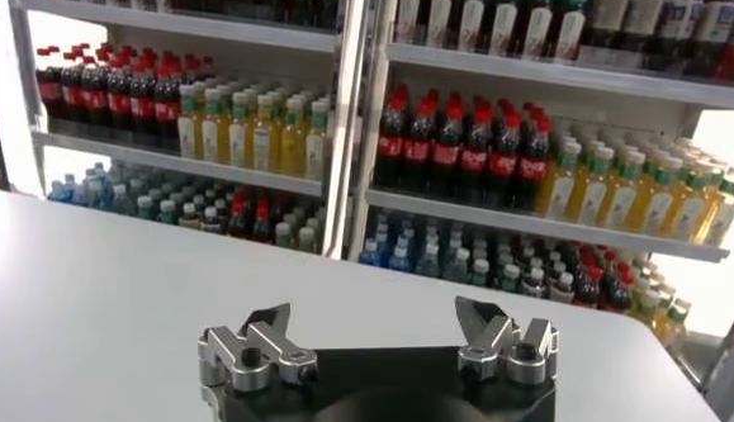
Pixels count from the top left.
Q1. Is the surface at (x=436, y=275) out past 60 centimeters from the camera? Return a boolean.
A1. true

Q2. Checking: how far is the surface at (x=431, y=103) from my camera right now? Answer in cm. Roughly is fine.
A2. 105 centimeters

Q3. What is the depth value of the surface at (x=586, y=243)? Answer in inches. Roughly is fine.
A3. 49 inches

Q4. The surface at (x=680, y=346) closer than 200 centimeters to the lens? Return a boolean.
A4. true

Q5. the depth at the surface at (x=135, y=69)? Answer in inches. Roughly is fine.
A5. 44 inches

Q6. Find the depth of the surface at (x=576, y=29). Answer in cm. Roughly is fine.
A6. 94 centimeters

